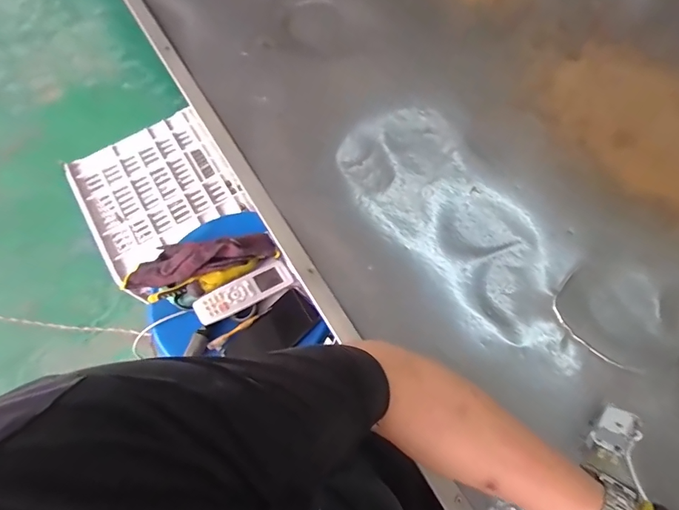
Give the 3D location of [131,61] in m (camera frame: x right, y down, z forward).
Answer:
(-0.913, -0.854, 1.952)

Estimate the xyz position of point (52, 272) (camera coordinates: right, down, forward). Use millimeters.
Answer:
(-994, 61, 1560)

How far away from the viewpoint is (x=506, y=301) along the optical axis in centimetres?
53.4

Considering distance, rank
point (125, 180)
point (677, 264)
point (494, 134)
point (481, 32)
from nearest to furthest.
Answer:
point (677, 264), point (494, 134), point (481, 32), point (125, 180)

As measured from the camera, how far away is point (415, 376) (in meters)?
0.32

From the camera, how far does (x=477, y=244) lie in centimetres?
57.5

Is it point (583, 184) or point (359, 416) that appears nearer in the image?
point (359, 416)

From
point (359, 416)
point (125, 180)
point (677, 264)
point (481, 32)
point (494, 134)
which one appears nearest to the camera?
point (359, 416)

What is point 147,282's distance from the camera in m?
0.74

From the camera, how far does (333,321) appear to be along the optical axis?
1.789 ft

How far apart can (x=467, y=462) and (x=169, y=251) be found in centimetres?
63.1

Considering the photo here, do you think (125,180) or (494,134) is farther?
(125,180)

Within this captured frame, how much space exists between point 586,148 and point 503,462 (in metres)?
0.51

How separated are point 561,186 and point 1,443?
0.64 m

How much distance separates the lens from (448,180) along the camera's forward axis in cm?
62.1

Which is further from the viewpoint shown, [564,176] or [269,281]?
[269,281]

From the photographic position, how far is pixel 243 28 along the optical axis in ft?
2.62

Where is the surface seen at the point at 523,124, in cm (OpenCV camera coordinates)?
(29.0, -20.4, 64.0)

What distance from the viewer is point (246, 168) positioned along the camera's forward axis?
63.6 cm

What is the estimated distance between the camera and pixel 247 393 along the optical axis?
0.24 metres

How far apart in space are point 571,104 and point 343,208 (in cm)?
39.7

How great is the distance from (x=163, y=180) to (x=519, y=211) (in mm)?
762

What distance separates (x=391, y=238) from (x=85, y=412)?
0.45 meters
